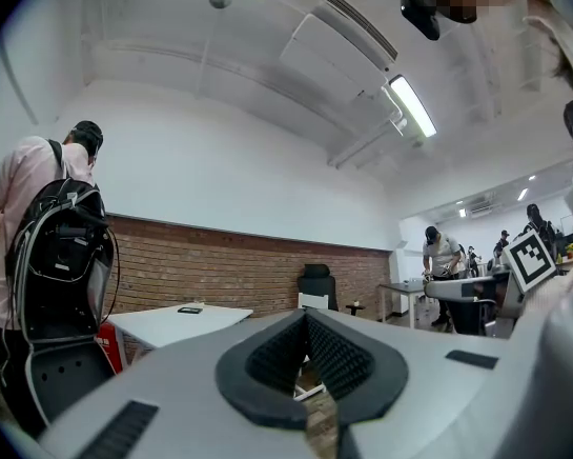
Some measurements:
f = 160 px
The camera's distance to pixel column 388, row 311 comes out to 2.54m.
Pixel column 259, row 175 lies at roughly 1.76m from the camera.
From pixel column 183, row 156 to pixel column 388, row 311 it is 3.99m.
Pixel column 177, row 190 has a depth from the camera of 1.29m.
The estimated distance from pixel column 318, row 171 to pixel column 177, row 190 is 1.85m.
